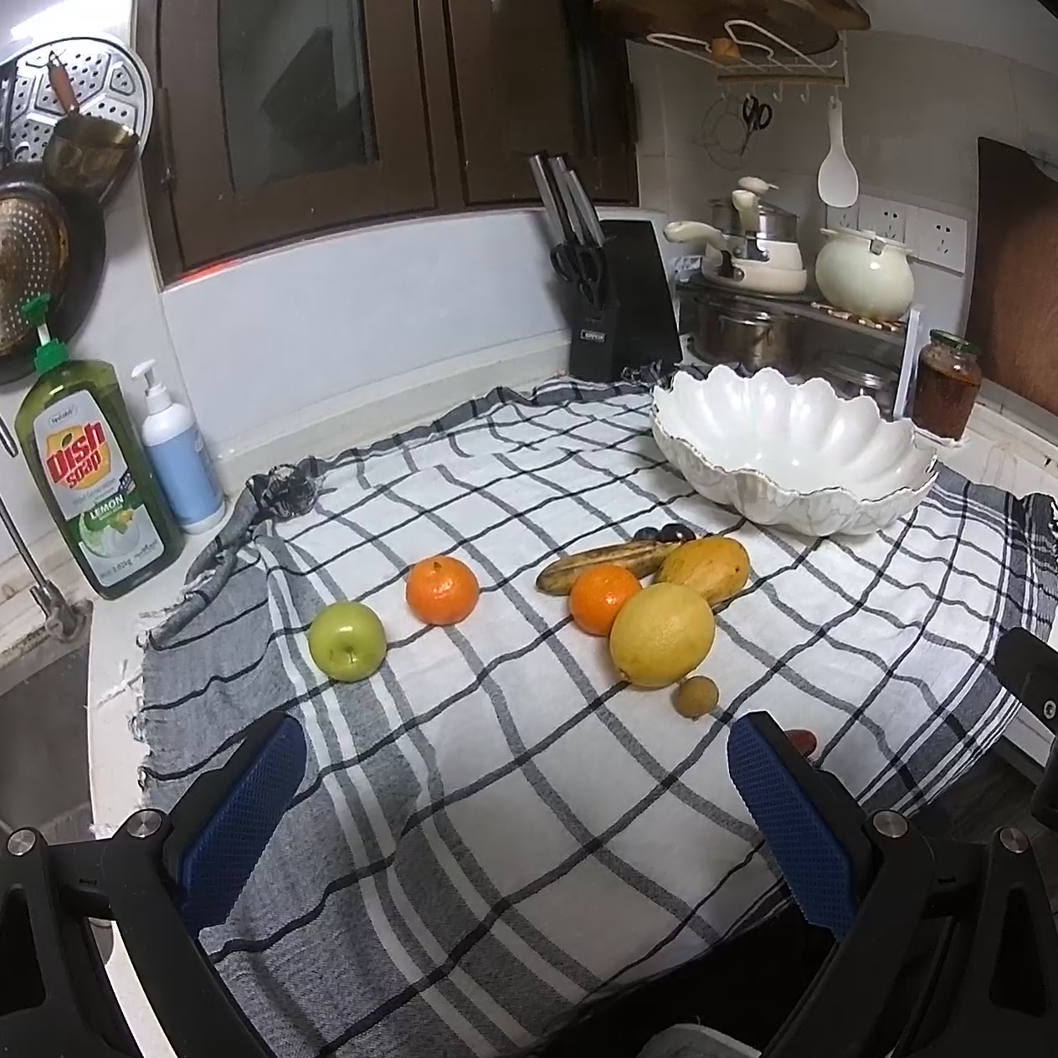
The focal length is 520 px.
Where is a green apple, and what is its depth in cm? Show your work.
Pixel: (347, 640)
Opposite edges: (329, 606), (365, 677)
Size in the image = √((365 − 329)² + (677 − 606)²) = 80 px
Real size ≈ 4.7 cm
Depth = focal length × real size / size in the image = 520 × 4.7 / 80 = 30.6 cm
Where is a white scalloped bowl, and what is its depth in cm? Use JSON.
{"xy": [803, 459], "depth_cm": 48.1}
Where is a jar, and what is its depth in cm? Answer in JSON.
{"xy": [933, 406], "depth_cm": 51.3}
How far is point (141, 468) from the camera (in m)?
0.38
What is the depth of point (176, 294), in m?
0.39
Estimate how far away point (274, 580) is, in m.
0.36
